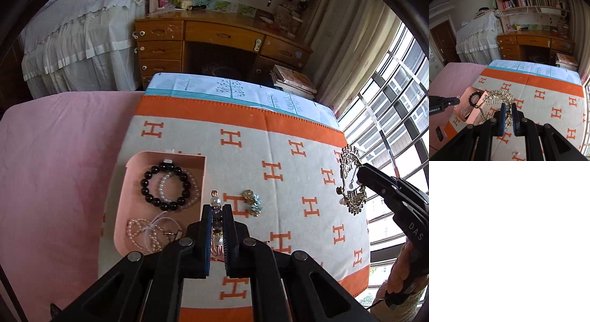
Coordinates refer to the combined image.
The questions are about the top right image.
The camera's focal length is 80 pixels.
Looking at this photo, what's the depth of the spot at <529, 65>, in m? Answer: The spot at <529, 65> sits about 0.486m away.
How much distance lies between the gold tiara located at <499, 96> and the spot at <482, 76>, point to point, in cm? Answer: Approximately 40.1cm.
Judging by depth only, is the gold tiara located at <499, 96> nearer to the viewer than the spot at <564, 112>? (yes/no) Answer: yes
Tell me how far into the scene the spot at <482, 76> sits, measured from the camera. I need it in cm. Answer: Roughly 49.4cm from the viewpoint.
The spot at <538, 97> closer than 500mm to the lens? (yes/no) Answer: yes
